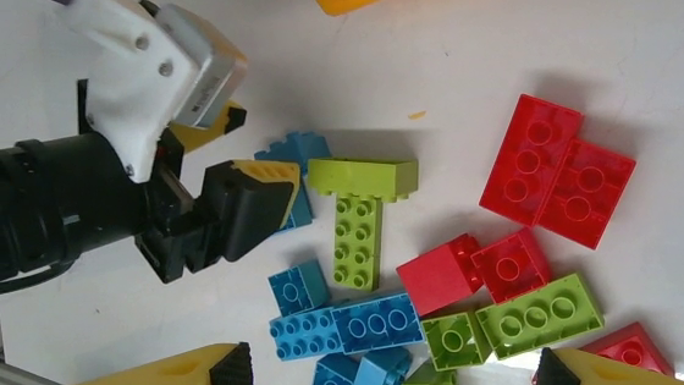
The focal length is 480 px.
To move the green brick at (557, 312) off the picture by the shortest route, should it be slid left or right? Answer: Right.
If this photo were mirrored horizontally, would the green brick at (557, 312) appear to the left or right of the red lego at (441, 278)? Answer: Left.
